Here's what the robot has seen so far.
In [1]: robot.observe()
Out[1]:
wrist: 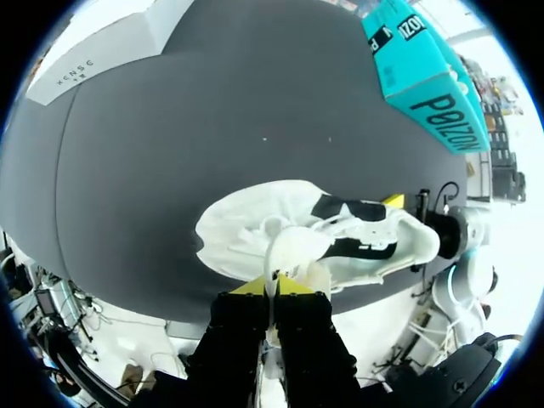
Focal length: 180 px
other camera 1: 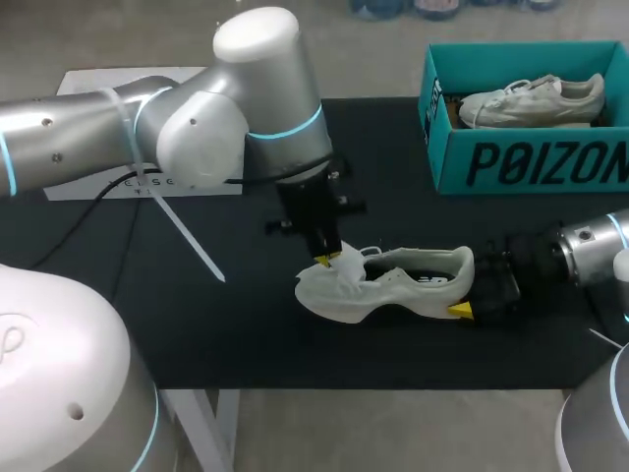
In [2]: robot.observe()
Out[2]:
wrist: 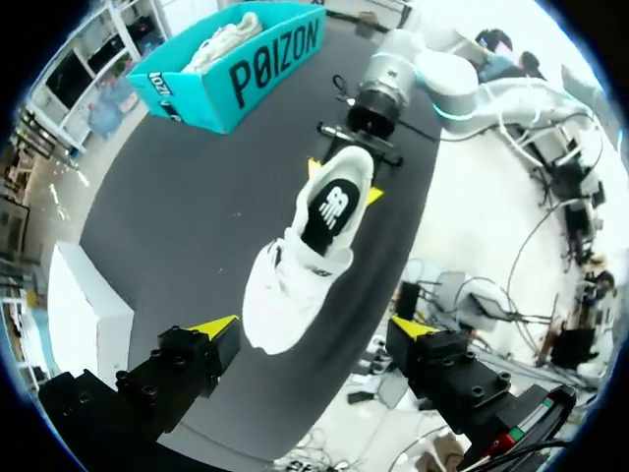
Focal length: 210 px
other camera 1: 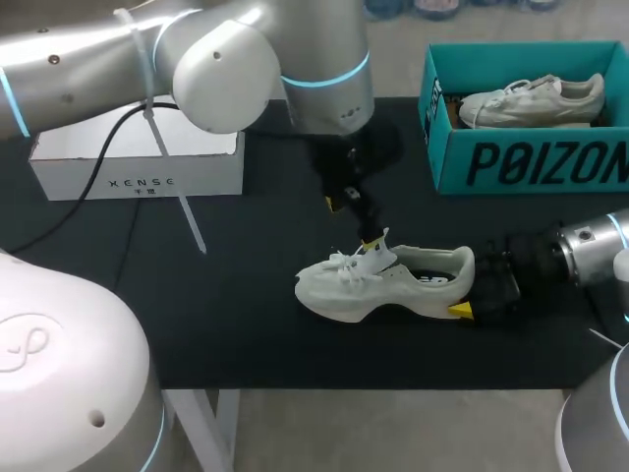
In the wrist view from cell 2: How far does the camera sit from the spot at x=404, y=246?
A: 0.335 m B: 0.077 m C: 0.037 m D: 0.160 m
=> A: 0.335 m
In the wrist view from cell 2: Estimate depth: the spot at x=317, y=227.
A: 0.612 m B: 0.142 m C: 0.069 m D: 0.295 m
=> D: 0.295 m
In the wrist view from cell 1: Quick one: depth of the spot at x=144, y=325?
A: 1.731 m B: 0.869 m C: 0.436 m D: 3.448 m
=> B: 0.869 m
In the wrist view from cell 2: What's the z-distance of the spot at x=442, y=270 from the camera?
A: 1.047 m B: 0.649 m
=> A: 1.047 m
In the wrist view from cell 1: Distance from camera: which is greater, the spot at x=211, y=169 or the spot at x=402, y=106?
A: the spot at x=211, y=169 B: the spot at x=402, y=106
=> B: the spot at x=402, y=106
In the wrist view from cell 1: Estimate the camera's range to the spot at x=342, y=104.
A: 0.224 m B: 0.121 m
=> A: 0.224 m
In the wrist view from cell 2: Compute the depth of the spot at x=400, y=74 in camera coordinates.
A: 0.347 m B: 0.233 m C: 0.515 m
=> B: 0.233 m
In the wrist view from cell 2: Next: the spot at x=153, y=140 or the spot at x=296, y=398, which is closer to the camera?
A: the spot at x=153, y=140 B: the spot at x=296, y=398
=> B: the spot at x=296, y=398
